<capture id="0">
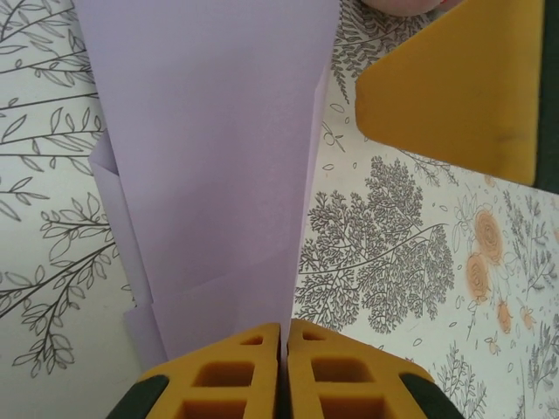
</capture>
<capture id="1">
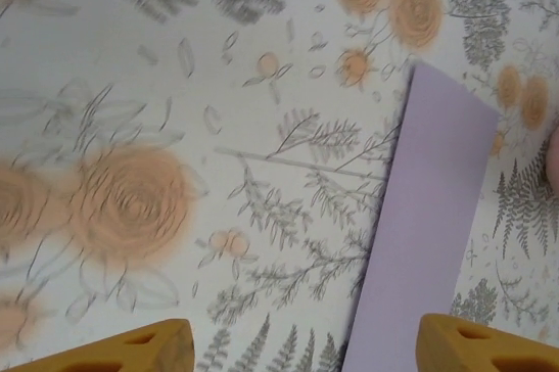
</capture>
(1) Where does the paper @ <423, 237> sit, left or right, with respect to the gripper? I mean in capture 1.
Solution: Right.
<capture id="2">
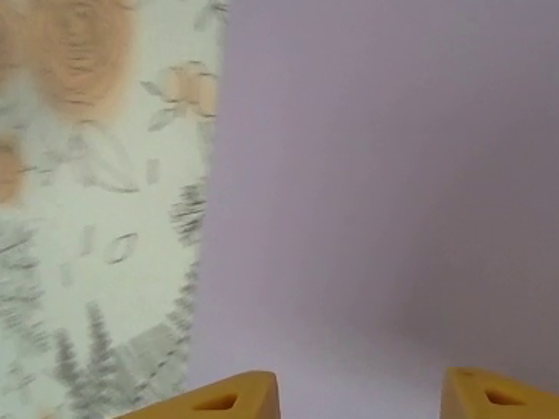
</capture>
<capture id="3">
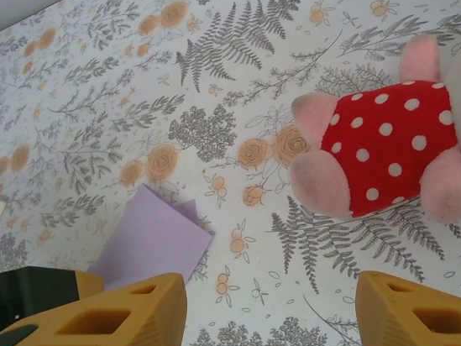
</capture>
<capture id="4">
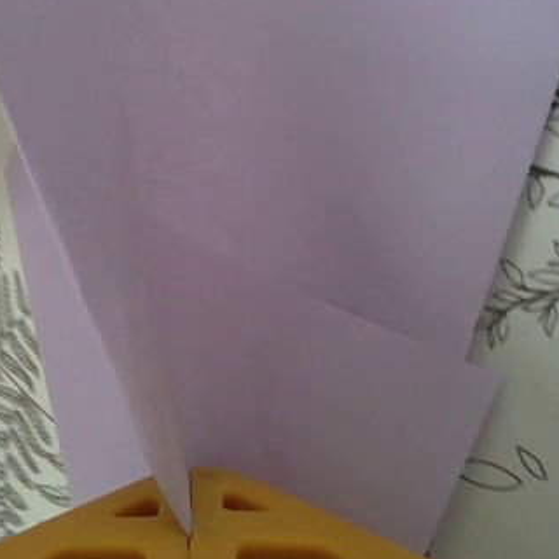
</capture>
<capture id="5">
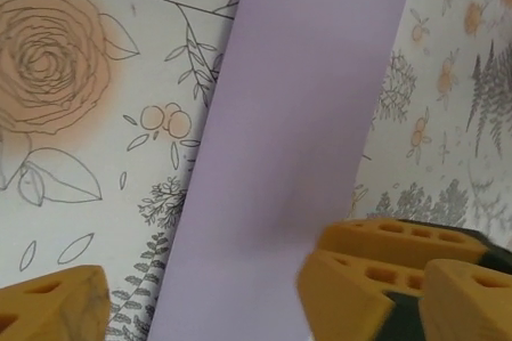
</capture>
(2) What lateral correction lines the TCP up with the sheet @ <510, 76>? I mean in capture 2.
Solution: 24 mm to the right.
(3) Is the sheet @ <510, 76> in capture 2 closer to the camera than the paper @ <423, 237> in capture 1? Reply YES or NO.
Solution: YES.
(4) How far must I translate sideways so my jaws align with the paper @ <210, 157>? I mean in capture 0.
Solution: 24 mm to the left.
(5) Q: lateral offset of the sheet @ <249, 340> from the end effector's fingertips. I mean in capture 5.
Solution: 5 mm to the left.
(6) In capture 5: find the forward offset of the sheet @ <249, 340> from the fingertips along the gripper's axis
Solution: Around 65 mm.
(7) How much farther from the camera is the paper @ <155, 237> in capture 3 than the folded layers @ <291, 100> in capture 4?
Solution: 208 mm.
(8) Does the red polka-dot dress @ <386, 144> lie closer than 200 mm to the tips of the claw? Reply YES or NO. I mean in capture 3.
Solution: YES.
